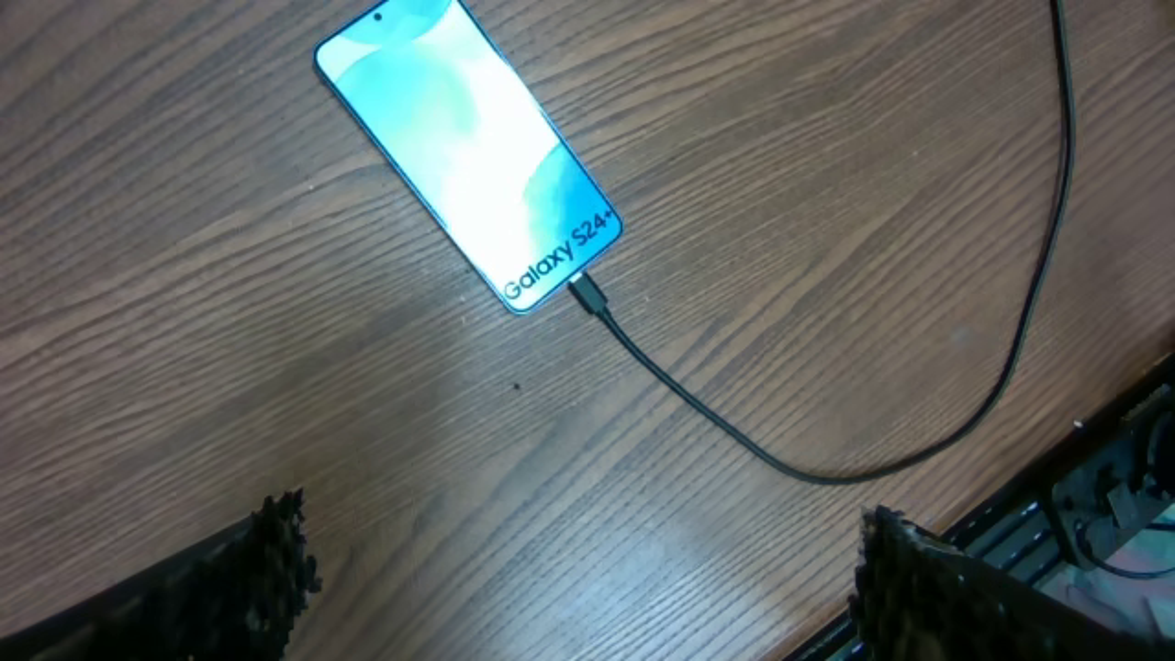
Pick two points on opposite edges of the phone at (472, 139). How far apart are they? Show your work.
Physical size ≈ 7.6 cm
Edge pixels: (411, 188), (530, 94)
Apparent size = √((530 - 411)² + (188 - 94)²) = 152 px
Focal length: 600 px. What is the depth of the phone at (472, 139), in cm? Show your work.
Depth = focal length × physical size / apparent size = 600 × 7.6 / 152 = 30.0 cm
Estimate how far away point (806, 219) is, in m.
0.351
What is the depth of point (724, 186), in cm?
33.7
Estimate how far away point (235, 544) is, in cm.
7.8
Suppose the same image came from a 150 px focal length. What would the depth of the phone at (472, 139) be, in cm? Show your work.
Depth = focal length × physical size / apparent size = 150 × 7.6 / 152 = 7.5 cm
